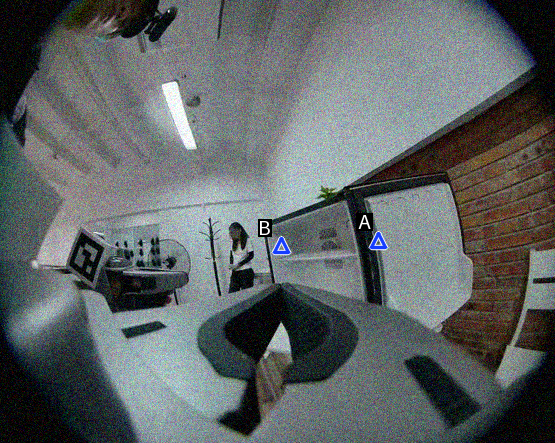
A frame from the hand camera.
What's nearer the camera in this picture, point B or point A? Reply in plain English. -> The nearer one is point A.
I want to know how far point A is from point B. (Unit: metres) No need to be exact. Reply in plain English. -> Around 0.4 metres.
